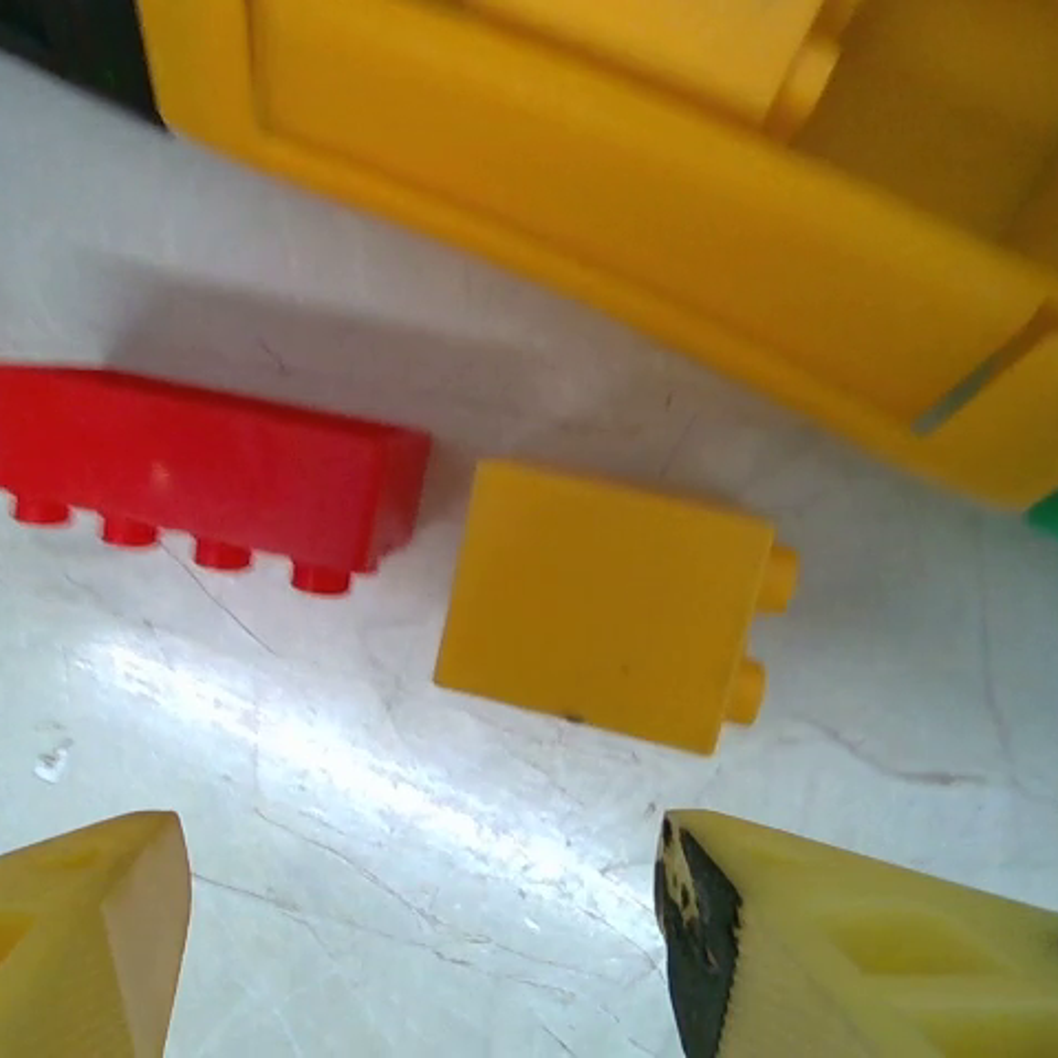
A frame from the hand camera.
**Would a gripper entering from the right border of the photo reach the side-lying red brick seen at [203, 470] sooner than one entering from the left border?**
no

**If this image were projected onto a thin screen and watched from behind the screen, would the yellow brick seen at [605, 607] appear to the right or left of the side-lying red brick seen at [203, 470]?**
left

